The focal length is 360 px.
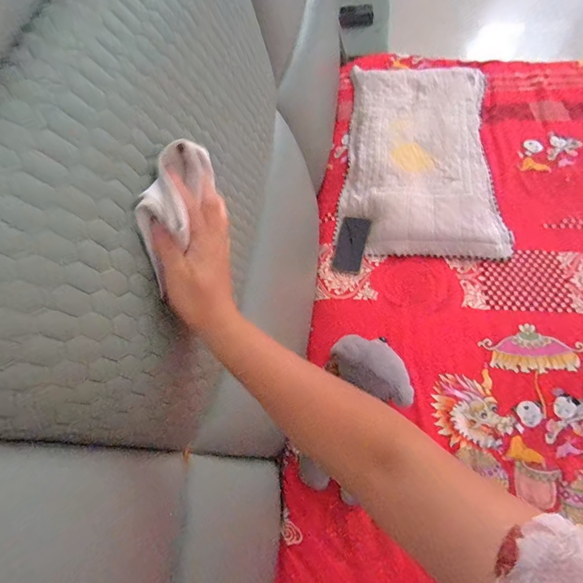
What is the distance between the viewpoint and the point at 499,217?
910 mm

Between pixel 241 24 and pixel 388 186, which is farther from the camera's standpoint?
pixel 388 186

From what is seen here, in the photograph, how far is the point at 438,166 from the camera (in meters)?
0.984

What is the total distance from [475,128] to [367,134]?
30.9cm

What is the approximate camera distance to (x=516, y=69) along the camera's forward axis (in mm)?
1198

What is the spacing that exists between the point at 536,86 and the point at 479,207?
0.597 meters

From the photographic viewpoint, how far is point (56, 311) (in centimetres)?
24.2

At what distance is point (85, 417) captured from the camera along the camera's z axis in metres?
0.287

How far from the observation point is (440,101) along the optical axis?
1.099m

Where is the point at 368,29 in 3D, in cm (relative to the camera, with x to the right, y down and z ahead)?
(30.3, -104.0, 143.8)

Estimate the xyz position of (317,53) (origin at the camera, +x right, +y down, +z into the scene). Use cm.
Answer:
(6.9, -63.7, 97.2)

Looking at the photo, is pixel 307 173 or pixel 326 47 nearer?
pixel 307 173

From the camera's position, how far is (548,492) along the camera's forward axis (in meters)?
0.676

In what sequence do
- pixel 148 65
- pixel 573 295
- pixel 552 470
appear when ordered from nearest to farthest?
pixel 148 65 < pixel 552 470 < pixel 573 295

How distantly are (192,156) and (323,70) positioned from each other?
0.874 meters

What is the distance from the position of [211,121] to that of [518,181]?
0.910m

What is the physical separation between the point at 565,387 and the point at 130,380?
827 millimetres

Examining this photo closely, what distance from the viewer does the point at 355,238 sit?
3.062 ft

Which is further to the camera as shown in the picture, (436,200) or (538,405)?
(436,200)

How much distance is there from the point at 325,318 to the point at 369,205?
1.059 feet

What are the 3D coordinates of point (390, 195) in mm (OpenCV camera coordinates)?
(255, -248, 938)

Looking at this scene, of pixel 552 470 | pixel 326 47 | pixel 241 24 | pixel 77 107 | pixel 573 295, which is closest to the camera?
pixel 77 107

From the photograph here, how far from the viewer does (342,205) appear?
977 millimetres
